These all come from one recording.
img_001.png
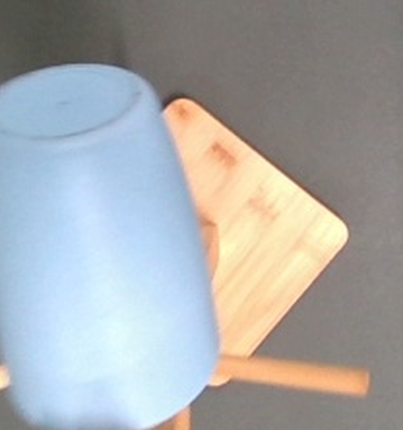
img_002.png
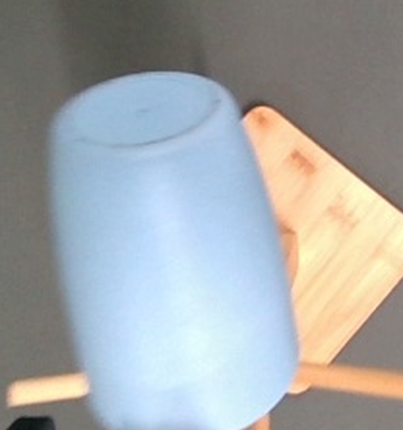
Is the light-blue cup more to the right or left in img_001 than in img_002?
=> Left
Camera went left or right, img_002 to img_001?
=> Right
